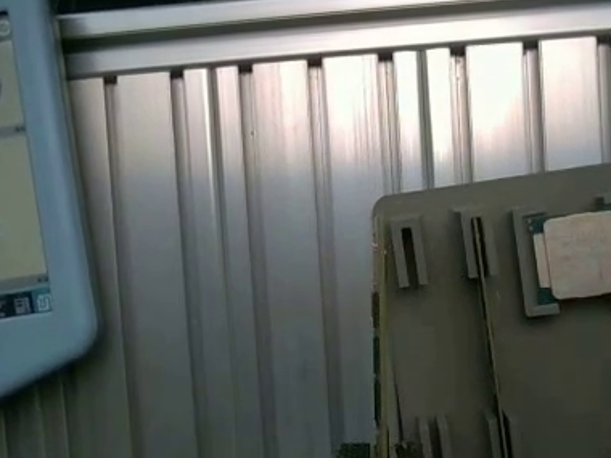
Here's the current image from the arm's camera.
How far is the point at (x=307, y=206) from me, looking through this camera?
36.0 centimeters
What depth does the camera see the point at (x=126, y=76) at?
37.6 centimeters
how far between the ribbed table seen at (x=248, y=270) and the point at (x=182, y=100)
10.6 centimeters
